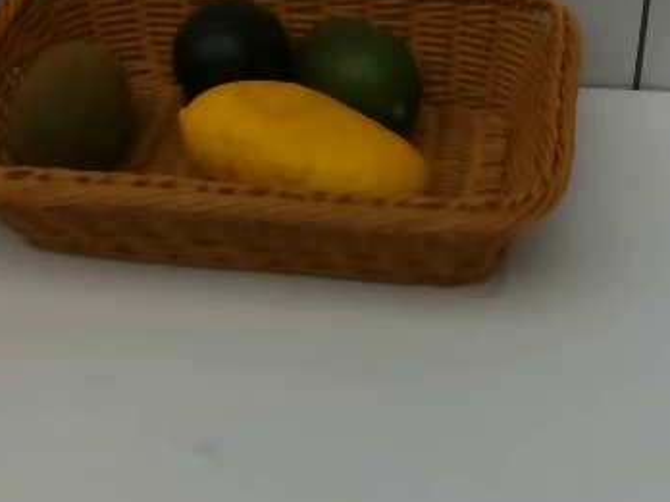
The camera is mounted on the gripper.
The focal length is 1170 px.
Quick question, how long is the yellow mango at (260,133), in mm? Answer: 110 millimetres
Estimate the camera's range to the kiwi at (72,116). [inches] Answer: 21.8 inches
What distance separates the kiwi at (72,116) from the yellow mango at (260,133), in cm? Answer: 9.3 centimetres
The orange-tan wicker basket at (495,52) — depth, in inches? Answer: 25.5 inches
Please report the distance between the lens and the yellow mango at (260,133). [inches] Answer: 21.2 inches
